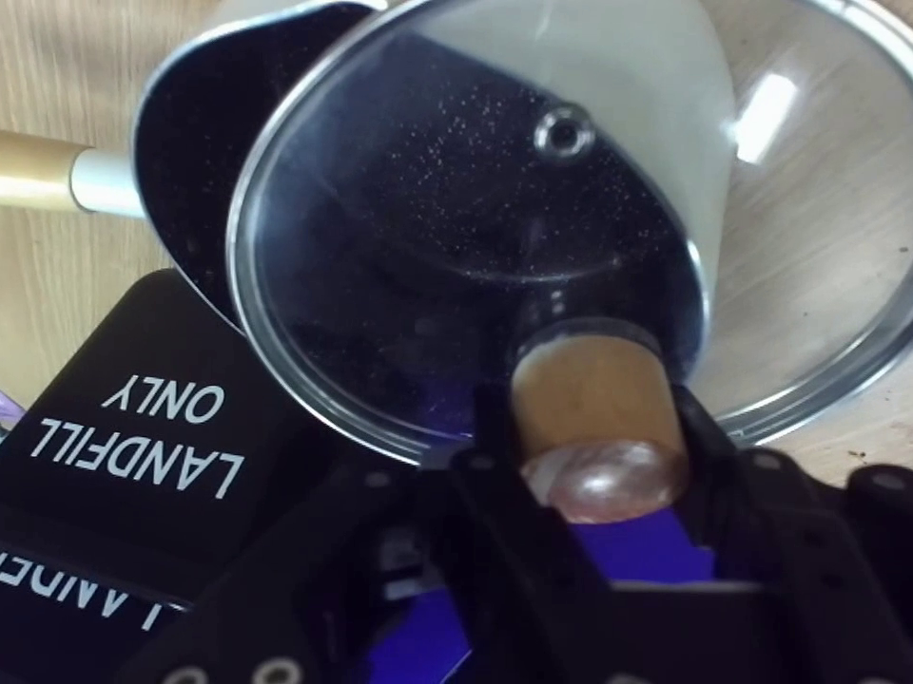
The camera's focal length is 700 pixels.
Question: For this image, determine the depth of the wooden knob at pixel (x=598, y=395).
Answer: Roughly 5.7 in.

Question: Give me the width of the wooden knob at pixel (x=598, y=395), please.
Answer: Roughly 1.3 in.

Question: Report the depth value at the lid at pixel (x=850, y=237).
Answer: Roughly 9.1 in.

Question: Please compute the straight-line distance between the wooden knob at pixel (x=598, y=395) and the lid at pixel (x=850, y=237).
Answer: Roughly 5.5 in.

